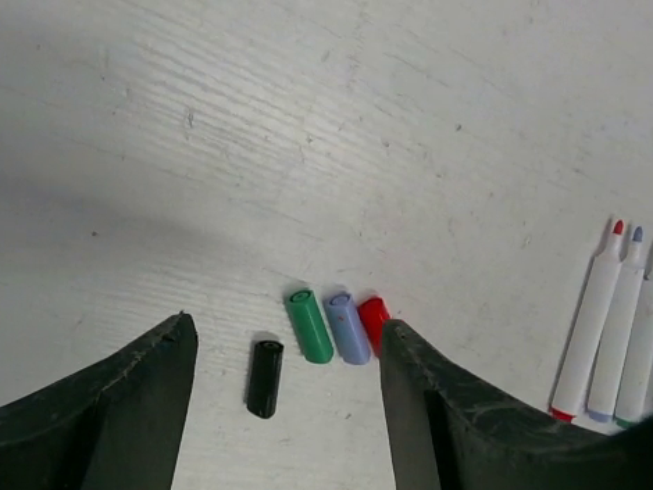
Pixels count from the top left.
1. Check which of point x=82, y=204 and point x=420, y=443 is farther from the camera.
Point x=82, y=204.
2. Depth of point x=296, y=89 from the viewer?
20.5 cm.
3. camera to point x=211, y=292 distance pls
21.2 cm.
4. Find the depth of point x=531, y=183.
25.8 cm.
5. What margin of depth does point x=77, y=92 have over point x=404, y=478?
6.7 cm.
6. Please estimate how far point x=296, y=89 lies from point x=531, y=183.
12.2 cm.
